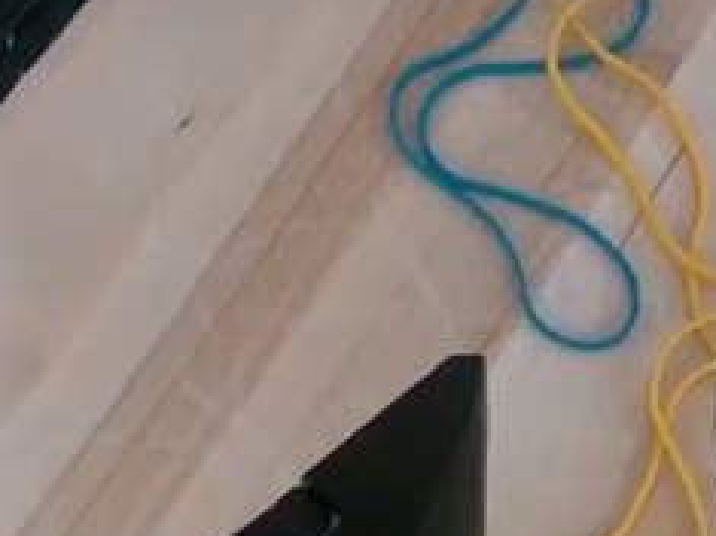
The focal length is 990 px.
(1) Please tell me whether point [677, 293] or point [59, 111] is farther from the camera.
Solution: point [59, 111]
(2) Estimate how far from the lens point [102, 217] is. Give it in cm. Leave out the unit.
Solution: 25.4
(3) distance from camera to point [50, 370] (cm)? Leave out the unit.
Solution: 24.5
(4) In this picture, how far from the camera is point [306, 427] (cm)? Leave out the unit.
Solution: 23.2
